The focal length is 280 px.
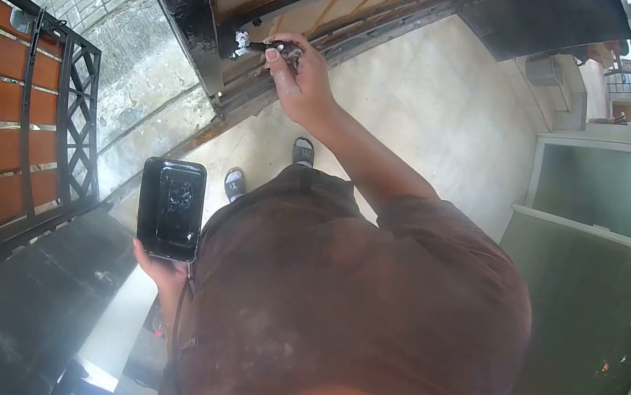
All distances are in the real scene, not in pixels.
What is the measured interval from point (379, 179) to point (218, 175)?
1178 millimetres

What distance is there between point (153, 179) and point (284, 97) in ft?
0.91

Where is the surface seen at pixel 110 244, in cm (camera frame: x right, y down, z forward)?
(-93.5, 23.8, 99.9)

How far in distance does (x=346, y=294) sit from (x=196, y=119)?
4.552ft

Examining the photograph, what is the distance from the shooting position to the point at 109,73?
4.056 ft

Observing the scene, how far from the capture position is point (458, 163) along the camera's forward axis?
1.89 m

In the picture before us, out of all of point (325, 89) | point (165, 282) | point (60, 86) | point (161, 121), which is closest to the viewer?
point (325, 89)

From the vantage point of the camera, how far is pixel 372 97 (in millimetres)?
1594

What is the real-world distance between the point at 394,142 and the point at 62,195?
1.87 metres

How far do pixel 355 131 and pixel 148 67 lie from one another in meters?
1.55

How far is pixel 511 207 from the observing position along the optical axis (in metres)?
2.13

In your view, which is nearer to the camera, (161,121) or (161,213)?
(161,213)

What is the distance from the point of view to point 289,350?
192mm

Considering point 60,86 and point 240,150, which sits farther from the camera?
point 240,150

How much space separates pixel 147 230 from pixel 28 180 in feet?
2.27

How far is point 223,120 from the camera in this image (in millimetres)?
1424

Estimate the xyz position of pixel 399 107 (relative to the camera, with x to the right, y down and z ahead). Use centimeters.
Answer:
(55.8, -57.1, 166.1)

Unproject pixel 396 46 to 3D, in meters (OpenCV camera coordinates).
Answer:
(0.574, -0.978, 1.579)

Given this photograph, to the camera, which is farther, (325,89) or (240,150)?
(240,150)

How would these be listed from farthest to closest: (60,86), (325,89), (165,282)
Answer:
(60,86) > (165,282) > (325,89)

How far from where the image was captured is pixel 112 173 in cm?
124.6

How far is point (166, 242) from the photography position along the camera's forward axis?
0.46 meters

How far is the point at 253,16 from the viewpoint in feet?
1.25
